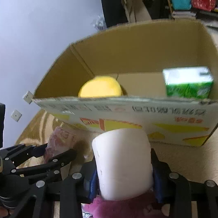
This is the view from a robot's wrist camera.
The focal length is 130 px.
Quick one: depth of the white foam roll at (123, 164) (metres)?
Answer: approx. 0.078 m
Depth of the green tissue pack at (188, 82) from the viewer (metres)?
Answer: approx. 0.107 m
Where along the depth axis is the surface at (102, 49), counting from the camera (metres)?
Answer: approx. 0.227 m
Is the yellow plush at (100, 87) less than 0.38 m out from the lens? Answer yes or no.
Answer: yes
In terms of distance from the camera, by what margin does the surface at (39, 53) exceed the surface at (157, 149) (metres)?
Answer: approx. 0.699 m
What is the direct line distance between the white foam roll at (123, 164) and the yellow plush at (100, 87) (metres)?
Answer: approx. 0.153 m
